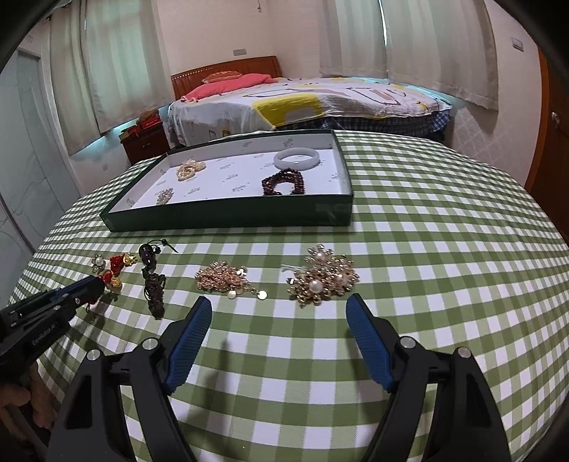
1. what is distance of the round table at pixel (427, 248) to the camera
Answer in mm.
Approx. 162 mm
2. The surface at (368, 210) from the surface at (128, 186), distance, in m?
Approx. 0.353 m
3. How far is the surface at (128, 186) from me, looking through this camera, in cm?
Approx. 28.8 cm
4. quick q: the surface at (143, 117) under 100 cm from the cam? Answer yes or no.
No
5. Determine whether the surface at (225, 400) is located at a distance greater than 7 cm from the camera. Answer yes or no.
Yes
